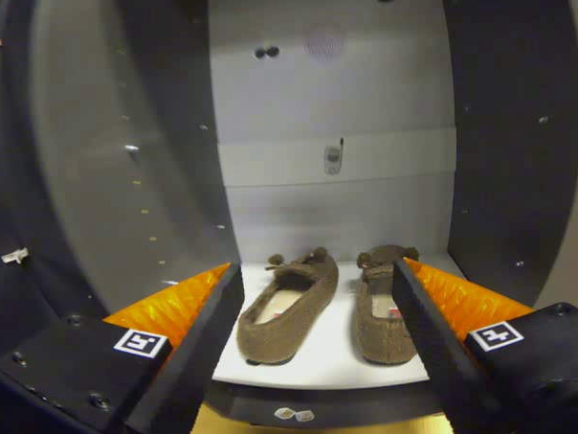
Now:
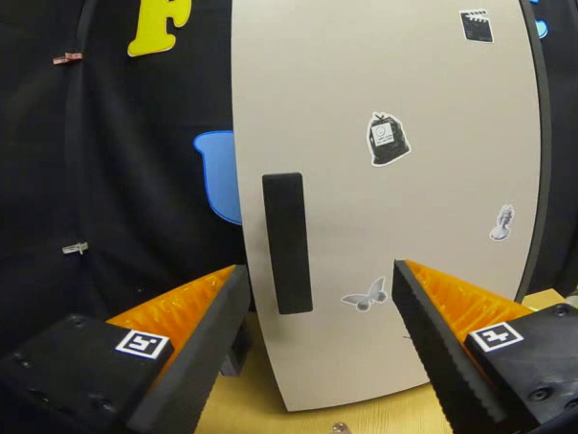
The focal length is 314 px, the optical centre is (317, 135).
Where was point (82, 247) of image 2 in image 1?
[21, 254]
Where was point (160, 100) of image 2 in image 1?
hidden
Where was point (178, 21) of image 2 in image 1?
out of view
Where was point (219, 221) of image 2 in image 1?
hidden
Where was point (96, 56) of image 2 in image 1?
[14, 41]
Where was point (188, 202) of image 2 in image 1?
hidden
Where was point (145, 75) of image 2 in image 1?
hidden
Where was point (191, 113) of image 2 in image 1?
hidden
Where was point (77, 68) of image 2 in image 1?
out of view
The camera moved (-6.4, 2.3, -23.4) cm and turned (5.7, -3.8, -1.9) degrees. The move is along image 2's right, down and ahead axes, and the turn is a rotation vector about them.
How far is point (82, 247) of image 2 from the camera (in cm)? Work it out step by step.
Same point in image 1: (21, 254)
Lens distortion: too large to triangulate
Depth by eye ≈ 74.6 cm
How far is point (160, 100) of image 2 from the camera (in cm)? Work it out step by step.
Same point in image 1: hidden, so can't triangulate
Depth by eye ≈ 83.1 cm
